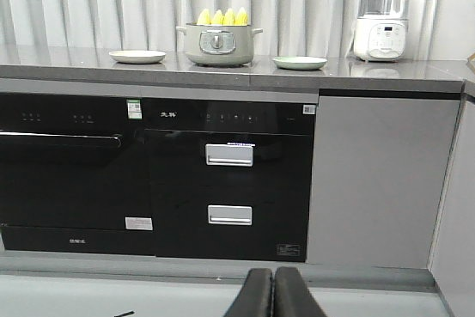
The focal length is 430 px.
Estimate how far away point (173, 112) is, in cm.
144.3
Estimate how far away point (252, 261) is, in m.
1.678
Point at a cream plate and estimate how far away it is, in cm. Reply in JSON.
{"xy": [124, 56], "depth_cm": 149.7}
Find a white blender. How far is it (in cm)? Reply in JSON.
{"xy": [382, 21], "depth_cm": 169.4}
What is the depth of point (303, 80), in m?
1.375
